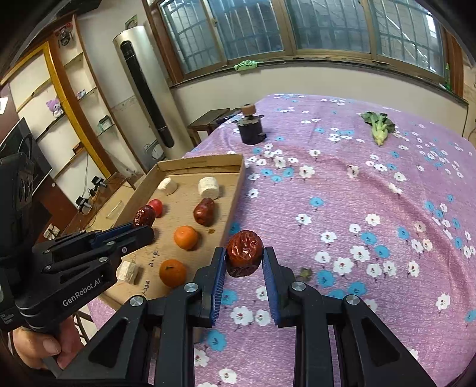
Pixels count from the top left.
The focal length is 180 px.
The leafy green vegetable located at x=380, y=123 lies at roughly 328 mm from the camera.
In this image, the depth of the tomato located at x=157, y=203 is roughly 295 mm.
By my estimate, the orange located at x=186, y=237 is 236 mm from the camera.
The orange located at x=186, y=237 has a width of 32 mm.
From the lens, the cardboard tray located at x=227, y=168 is about 346 mm away.
